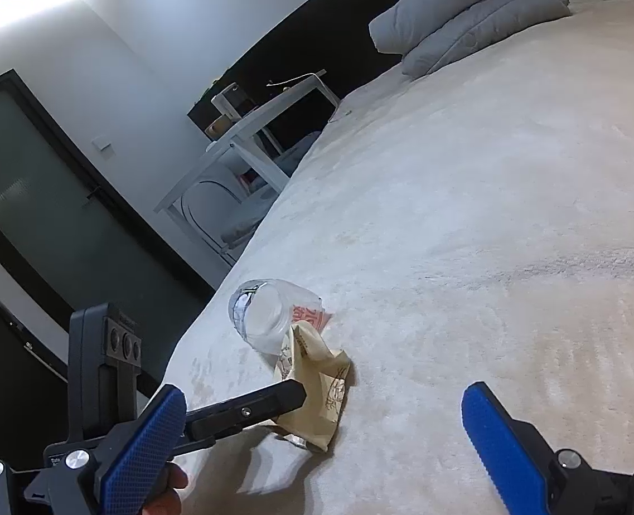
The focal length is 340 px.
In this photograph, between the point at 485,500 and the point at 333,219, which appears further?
the point at 333,219

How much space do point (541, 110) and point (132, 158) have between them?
76.00 inches

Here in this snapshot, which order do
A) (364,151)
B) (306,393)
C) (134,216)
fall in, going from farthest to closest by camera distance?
(134,216) → (364,151) → (306,393)

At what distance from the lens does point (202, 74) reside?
1931 millimetres

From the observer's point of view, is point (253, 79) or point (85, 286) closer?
point (85, 286)

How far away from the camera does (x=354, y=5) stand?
1.389 meters

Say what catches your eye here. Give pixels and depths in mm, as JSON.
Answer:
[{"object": "paper cup", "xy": [319, 392], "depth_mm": 226}, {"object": "white side table", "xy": [246, 146], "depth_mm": 1057}, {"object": "dark door", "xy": [46, 214], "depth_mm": 1233}]

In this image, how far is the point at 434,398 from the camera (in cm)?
18.5

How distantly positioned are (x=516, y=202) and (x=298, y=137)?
1905 mm

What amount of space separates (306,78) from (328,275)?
163.5 cm

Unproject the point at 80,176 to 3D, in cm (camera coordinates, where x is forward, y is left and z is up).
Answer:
(141.4, 120.0, 44.6)

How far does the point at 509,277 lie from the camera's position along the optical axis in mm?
208

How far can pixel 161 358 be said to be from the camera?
149.6 centimetres

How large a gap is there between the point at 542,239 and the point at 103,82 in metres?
2.328

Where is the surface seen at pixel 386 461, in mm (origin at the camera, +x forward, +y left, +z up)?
(174, -41, -120)

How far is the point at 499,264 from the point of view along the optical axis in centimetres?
22.1

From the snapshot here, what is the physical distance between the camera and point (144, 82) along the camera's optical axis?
6.169 feet

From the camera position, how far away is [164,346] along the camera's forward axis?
153.0 centimetres
